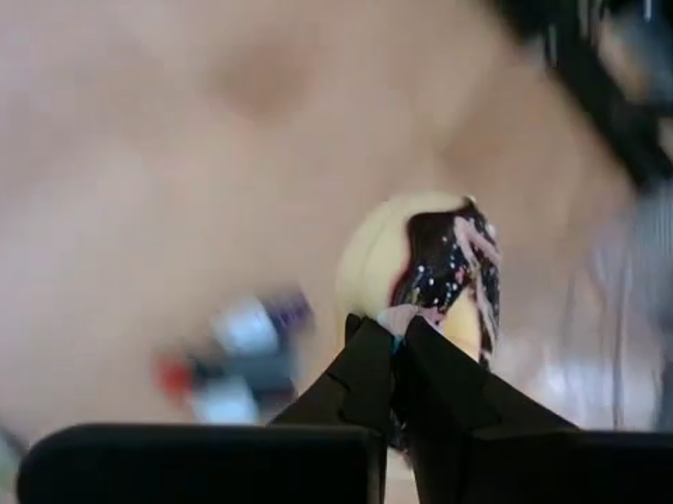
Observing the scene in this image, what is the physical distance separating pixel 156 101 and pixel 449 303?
0.20 meters

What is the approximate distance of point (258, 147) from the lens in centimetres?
26.7

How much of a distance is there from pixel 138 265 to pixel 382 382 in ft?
0.59

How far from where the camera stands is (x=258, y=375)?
235 millimetres

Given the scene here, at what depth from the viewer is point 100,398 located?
0.20 meters

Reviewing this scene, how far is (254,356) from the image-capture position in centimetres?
23.6

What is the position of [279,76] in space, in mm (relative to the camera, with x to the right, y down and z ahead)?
(-35, -110, 286)

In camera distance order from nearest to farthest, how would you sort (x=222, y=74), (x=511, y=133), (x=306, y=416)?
(x=306, y=416) → (x=222, y=74) → (x=511, y=133)

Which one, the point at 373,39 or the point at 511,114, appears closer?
the point at 373,39

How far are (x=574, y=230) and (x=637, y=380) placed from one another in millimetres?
153

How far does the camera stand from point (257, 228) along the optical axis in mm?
254

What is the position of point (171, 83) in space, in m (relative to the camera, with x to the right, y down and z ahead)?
(-0.090, -0.092, 0.249)

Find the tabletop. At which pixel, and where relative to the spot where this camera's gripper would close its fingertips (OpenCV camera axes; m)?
(105,154), offset (-0.125, -0.068, 0.114)

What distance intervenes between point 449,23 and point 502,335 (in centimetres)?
26.6

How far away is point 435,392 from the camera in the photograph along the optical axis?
0.07 m

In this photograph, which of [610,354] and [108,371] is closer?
[108,371]

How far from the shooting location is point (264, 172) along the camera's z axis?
0.27 m

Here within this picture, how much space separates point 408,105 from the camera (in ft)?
1.11
